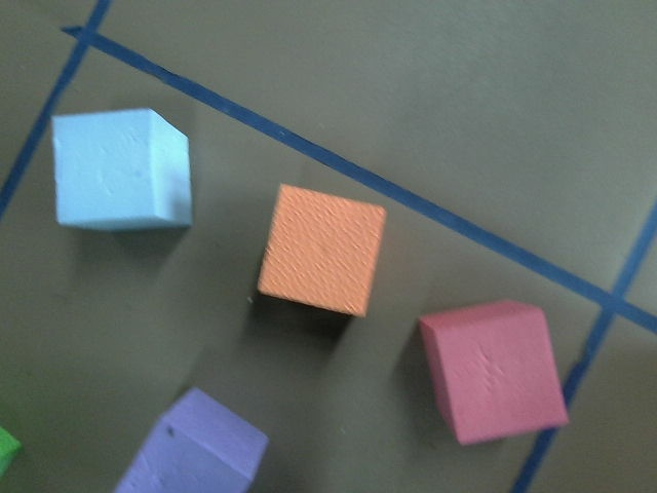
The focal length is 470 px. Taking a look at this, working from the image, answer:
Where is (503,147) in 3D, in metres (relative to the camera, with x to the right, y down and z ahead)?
(0.118, -0.066, 0.320)

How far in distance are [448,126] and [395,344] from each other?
15.2cm

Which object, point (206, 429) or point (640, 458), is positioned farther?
point (640, 458)

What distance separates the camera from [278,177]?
328mm

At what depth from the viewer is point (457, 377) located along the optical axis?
0.858ft

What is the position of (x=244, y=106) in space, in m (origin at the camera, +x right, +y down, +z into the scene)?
(-0.058, -0.096, 0.329)

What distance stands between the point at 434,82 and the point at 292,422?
252 mm

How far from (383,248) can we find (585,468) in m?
0.198

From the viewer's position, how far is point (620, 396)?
1.027ft

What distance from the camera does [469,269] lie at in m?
0.320

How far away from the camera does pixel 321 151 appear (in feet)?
1.067

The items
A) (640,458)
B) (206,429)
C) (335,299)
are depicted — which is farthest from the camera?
(640,458)

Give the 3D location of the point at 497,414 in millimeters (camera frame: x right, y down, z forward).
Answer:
(93, 93, 260)

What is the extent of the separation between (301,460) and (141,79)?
287 millimetres

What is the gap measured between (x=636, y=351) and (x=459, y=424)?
14.5 cm

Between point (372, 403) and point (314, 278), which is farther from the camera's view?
point (372, 403)

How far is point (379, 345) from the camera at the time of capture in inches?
12.67

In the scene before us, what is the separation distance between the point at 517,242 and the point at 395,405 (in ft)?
0.449

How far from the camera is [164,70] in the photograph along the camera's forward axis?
0.332 m

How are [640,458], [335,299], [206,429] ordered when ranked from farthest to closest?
[640,458]
[206,429]
[335,299]

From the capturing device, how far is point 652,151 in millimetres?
315

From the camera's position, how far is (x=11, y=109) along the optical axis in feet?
1.107

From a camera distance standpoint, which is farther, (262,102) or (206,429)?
(262,102)
